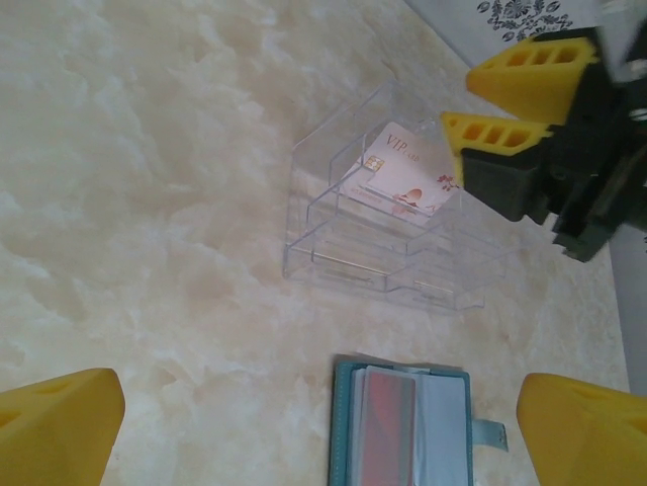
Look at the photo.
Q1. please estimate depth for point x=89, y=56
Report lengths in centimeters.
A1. about 22.1 cm

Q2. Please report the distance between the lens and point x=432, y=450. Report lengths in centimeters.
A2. about 30.7 cm

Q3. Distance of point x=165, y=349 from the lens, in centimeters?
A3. about 21.2 cm

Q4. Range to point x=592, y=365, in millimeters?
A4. about 563 mm

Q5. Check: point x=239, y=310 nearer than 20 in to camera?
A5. yes

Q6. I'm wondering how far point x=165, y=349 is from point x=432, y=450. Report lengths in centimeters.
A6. about 22.1 cm

